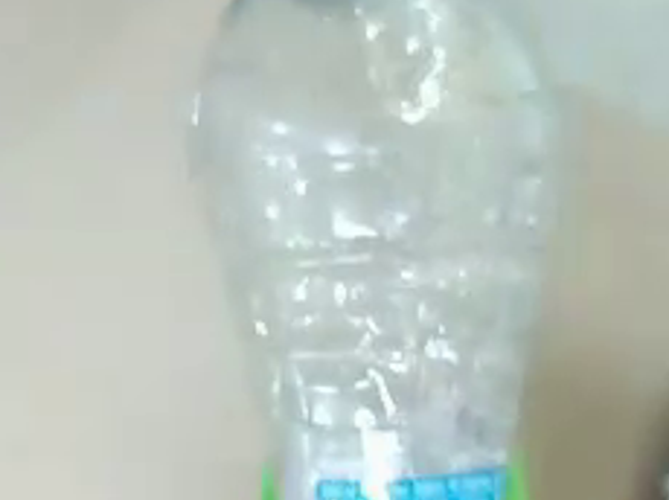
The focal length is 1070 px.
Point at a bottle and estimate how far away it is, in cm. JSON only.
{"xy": [376, 126], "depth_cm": 11.3}
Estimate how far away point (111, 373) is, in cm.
30.4
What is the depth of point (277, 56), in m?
0.116
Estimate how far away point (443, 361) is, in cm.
11.4
